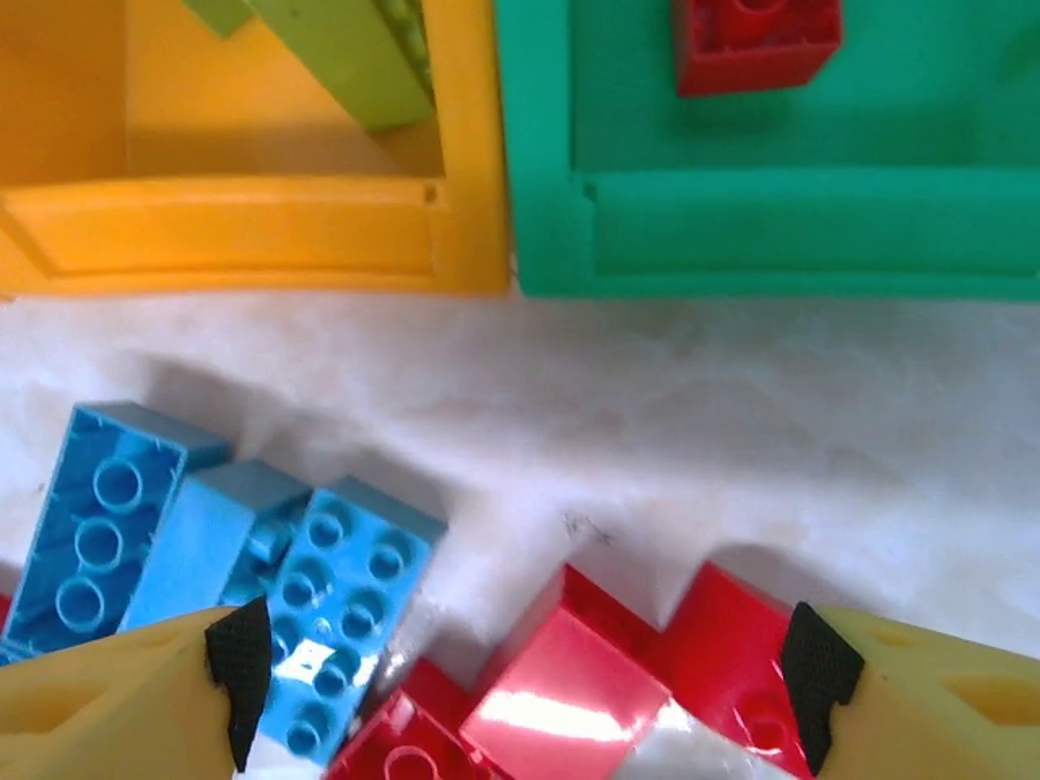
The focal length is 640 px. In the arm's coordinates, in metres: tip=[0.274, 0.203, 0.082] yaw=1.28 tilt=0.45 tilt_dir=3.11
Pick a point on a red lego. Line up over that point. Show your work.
Red lego: at (756, 39)
Going straight down, the gripper lands at: (557, 528)
Error right in the image ≈ 0.046 m
Error up in the image ≈ 0.112 m
Image right, in the arm's axes = (cos(yaw), sin(yaw)) = (cos(1.28), sin(1.28)) = (0.287, 0.958)
Image up, in the arm's axes = (-sin(yaw), cos(yaw)) = (-0.958, 0.287)
Move = error right * image right + error up * image up = 0.046 * (0.287, 0.958) + 0.112 * (-0.958, 0.287) = (-0.094, 0.076) m
Goal = tip + move = (0.274, 0.203) + (-0.094, 0.076) = (0.180, 0.279) m
Distance to move = sqrt((-0.094)^2 + 0.076^2) = 0.121 m
Lined up before moving (within 0.02 m)? 0.121 >= 0.02, so no
